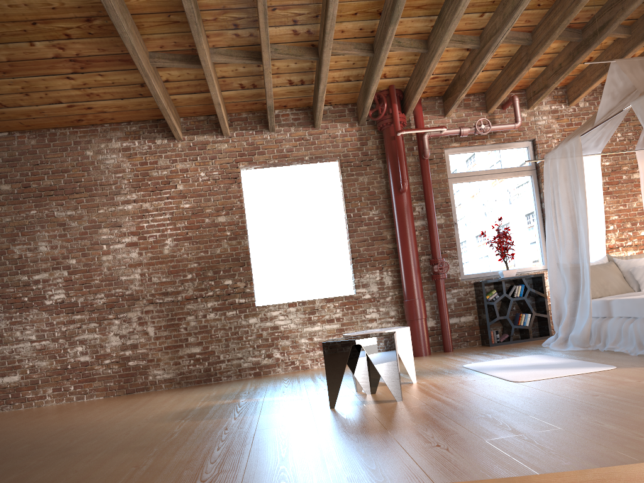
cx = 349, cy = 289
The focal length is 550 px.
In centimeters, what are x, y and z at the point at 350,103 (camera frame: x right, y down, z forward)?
(0, -244, 727)

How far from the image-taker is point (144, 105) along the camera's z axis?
6554 mm

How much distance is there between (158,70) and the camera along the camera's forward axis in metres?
5.82

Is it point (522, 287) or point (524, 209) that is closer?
point (522, 287)

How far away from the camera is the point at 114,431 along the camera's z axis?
14.0 feet

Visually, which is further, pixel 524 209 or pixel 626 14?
pixel 524 209

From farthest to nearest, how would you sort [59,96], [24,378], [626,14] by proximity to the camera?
1. [24,378]
2. [59,96]
3. [626,14]

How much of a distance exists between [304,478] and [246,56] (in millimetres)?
4635

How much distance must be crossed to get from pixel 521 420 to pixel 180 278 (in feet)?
16.6

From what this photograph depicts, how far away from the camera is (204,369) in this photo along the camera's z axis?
692cm

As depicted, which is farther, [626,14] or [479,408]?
[626,14]

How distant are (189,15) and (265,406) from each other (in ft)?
10.7

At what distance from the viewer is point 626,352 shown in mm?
4876

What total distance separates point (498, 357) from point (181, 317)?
3.84 meters

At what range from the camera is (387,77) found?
666 centimetres

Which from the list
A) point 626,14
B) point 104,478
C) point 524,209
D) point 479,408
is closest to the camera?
point 104,478

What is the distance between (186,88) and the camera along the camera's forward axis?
6.29 meters

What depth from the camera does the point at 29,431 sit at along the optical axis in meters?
4.82

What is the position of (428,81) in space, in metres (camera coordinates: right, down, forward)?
(0.97, -2.60, 6.92)

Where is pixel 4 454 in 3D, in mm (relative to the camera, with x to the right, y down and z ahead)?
(-2411, 1153, 3879)

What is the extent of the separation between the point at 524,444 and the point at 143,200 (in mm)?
5852

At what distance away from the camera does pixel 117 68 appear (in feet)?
18.6

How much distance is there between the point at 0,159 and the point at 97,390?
3.07 m
